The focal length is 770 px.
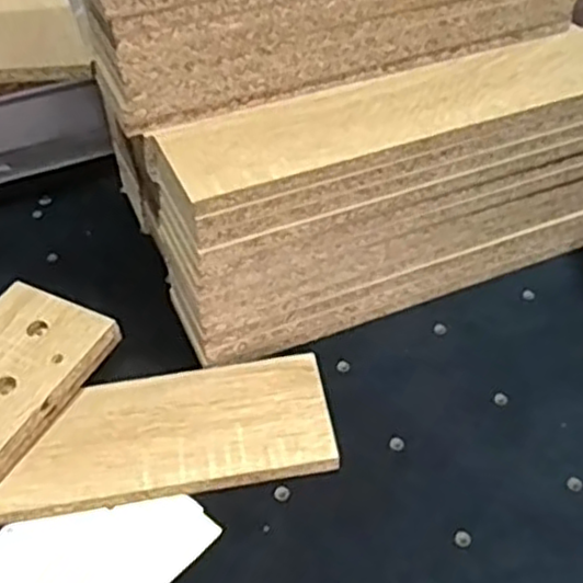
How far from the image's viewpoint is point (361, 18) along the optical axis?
54.8cm

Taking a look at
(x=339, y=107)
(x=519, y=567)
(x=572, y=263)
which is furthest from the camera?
(x=572, y=263)

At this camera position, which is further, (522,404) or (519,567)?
(522,404)

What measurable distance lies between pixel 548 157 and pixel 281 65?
0.691 feet

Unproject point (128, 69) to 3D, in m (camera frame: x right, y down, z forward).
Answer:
(-0.108, -0.147, 0.506)

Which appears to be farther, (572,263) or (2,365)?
(572,263)

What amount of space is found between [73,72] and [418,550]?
0.469 meters

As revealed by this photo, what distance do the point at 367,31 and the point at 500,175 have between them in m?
0.144

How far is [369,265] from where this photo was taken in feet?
1.848

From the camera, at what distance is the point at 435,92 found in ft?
1.824

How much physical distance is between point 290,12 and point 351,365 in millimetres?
253

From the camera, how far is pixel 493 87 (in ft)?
1.844

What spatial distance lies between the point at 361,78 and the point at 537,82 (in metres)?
0.131

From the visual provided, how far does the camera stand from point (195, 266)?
1.655ft

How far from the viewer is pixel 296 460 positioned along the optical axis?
0.492m

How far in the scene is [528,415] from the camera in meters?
0.520

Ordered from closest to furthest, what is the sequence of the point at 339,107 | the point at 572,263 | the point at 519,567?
1. the point at 519,567
2. the point at 339,107
3. the point at 572,263

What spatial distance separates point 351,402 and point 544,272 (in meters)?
0.210

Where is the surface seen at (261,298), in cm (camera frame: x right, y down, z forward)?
(-2.1, 0.5, 53.9)

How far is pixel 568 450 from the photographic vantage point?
0.502 m

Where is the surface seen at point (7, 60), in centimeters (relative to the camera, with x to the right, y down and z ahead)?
(-23.8, -19.3, 64.2)

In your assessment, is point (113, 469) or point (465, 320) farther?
point (465, 320)

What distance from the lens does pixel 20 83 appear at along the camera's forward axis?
65.3 cm
